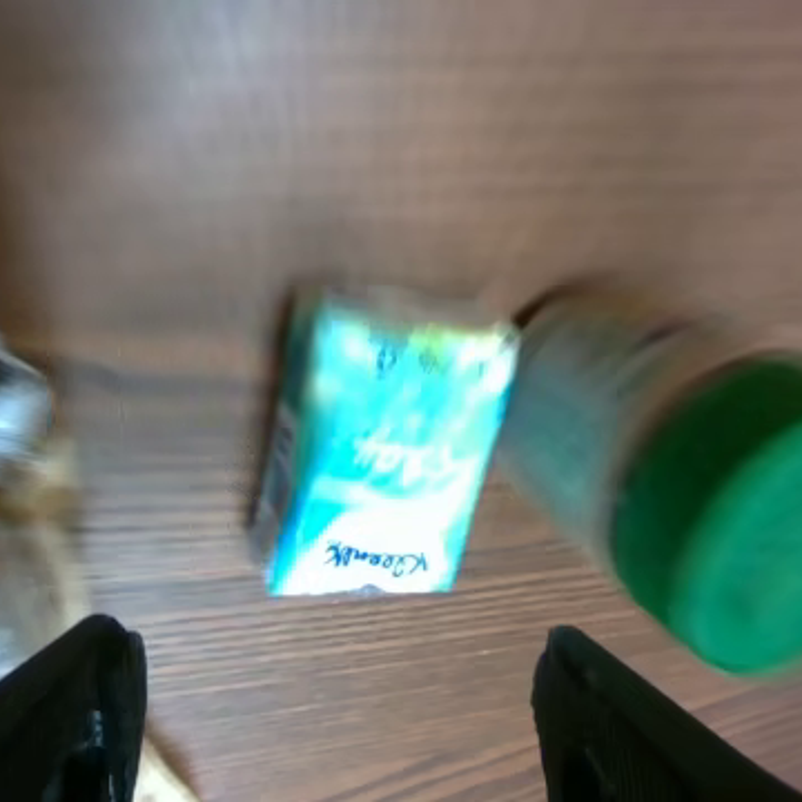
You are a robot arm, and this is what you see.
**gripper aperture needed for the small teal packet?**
52 millimeters

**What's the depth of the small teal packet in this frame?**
160 millimeters

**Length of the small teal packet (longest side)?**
76 millimeters

